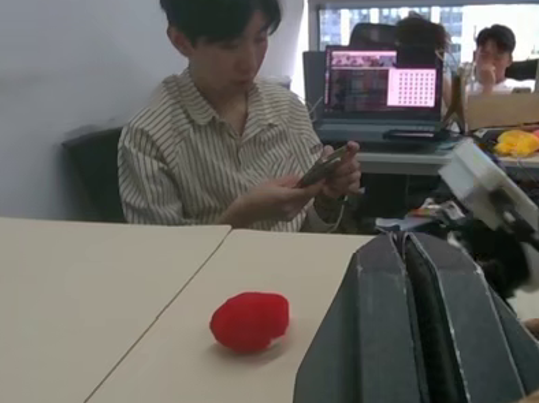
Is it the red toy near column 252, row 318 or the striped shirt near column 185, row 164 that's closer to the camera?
the red toy
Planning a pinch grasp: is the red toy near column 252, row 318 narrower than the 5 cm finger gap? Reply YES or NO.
NO
